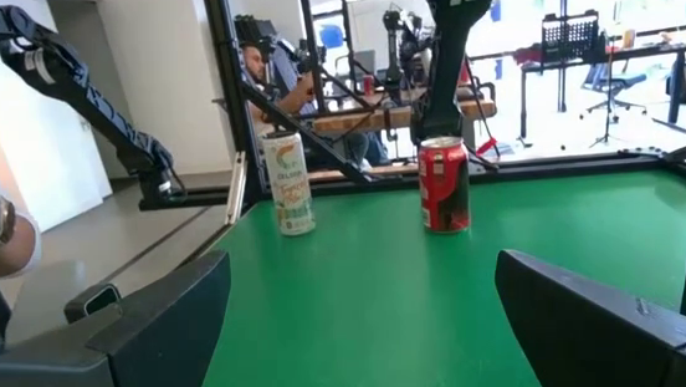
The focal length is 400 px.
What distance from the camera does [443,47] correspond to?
21.68 inches

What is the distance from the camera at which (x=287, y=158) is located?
60.4 centimetres

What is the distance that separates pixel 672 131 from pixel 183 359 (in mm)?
4209

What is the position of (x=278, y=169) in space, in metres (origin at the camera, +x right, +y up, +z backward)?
(-0.097, 0.035, -0.608)

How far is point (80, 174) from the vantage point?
3.78 metres

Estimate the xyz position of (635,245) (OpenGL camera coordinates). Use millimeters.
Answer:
(336, -60, -465)

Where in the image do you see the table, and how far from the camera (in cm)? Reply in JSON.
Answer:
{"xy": [349, 293], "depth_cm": 45.8}

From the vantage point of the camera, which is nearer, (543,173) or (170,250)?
(543,173)

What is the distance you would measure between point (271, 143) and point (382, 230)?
0.21m

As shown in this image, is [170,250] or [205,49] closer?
[170,250]

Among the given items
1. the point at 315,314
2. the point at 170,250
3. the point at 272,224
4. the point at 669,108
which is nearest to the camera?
the point at 315,314

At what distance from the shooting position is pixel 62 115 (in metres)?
3.65

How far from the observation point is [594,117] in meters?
3.63

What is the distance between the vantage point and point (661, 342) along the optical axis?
61 millimetres

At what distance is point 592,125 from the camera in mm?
3530

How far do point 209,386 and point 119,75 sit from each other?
4.60 m

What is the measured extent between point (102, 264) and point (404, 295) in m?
2.81

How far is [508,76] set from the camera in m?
3.57
